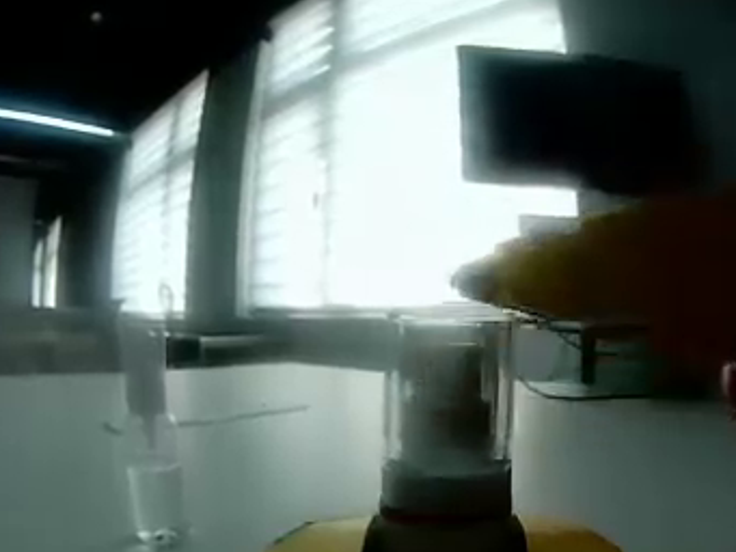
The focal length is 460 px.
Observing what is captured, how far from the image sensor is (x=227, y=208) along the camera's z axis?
2.53 m

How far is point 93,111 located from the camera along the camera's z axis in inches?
130.50

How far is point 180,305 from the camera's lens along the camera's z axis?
2.84 meters

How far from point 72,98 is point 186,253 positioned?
1.83 metres

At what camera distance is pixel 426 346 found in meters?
0.09

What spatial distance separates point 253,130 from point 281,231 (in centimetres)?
70.4

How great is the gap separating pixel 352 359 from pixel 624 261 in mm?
1785

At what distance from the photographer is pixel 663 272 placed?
0.06m

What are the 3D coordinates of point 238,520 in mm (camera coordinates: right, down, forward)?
(-83, 146, 242)

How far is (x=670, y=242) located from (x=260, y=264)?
231.9cm

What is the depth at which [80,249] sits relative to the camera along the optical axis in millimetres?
4306

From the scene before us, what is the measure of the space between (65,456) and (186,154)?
3.03m

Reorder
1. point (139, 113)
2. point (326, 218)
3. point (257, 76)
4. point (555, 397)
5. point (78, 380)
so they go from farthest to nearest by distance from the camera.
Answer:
1. point (139, 113)
2. point (257, 76)
3. point (326, 218)
4. point (78, 380)
5. point (555, 397)

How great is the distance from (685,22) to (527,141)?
0.78 metres

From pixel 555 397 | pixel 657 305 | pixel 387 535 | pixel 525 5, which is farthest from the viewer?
pixel 525 5

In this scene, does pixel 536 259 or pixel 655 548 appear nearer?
pixel 536 259

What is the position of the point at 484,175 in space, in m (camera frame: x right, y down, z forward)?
(0.252, -0.224, 0.969)

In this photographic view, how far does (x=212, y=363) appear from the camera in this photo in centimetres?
169.9

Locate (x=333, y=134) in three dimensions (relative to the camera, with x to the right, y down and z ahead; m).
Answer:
(-0.165, -0.647, 2.026)

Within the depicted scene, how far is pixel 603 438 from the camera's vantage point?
39.3cm

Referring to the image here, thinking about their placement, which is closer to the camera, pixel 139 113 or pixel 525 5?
pixel 525 5

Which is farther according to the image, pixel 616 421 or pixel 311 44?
pixel 311 44

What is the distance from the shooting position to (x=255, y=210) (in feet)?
7.78
